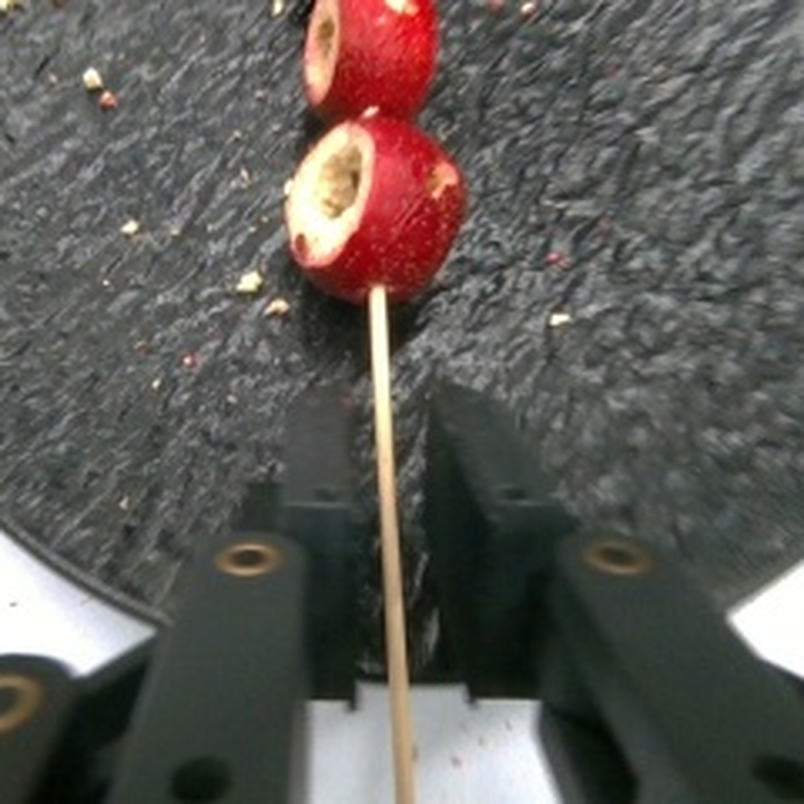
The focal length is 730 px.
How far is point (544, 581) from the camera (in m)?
0.074
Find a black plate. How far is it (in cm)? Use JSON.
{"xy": [705, 142], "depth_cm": 14.7}
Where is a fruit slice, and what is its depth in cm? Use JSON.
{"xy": [376, 185], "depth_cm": 9.7}
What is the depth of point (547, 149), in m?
0.150
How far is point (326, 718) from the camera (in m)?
0.123
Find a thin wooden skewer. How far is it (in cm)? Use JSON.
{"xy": [376, 356], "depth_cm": 10.3}
